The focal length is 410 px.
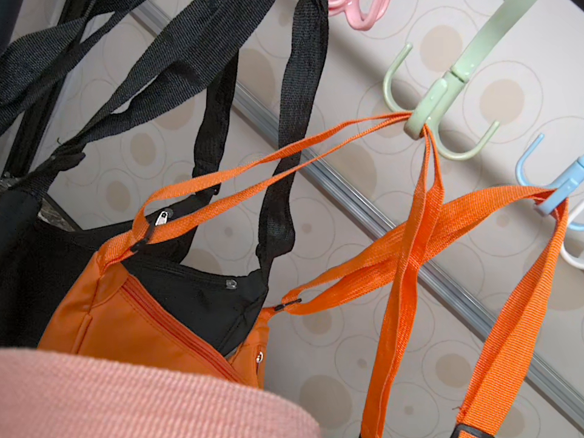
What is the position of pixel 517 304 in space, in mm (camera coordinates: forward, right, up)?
(255, 150, -53)

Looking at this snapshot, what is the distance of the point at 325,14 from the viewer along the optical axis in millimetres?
265

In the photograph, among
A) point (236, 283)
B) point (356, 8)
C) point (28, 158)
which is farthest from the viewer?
point (28, 158)

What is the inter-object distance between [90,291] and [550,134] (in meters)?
0.582

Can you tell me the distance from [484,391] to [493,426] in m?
0.023

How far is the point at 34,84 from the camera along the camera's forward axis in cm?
29.6

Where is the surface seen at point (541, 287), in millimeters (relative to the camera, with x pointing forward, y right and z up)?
(244, 159, -41)

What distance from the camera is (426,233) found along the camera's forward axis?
25.5cm

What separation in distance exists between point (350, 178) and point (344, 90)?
0.127 metres

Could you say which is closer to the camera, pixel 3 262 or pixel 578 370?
pixel 3 262

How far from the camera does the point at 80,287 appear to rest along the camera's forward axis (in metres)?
0.316

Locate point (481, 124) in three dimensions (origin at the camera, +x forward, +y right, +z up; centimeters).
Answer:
(57.7, 27.7, 12.7)

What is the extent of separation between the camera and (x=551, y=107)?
540 millimetres

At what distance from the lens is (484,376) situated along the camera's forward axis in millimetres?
250

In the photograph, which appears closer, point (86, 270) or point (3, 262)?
point (86, 270)

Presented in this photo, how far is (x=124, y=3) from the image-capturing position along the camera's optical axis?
0.300 meters

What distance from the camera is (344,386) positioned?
737 millimetres

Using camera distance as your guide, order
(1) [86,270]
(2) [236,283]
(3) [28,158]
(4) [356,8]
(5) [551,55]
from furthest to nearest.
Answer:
(3) [28,158] > (5) [551,55] > (2) [236,283] > (1) [86,270] > (4) [356,8]

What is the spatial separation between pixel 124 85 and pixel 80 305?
0.155 metres

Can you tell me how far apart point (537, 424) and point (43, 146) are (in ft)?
3.458

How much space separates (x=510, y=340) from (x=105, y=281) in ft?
0.972

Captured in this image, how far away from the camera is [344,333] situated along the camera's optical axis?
2.364ft

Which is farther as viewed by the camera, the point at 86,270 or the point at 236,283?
the point at 236,283
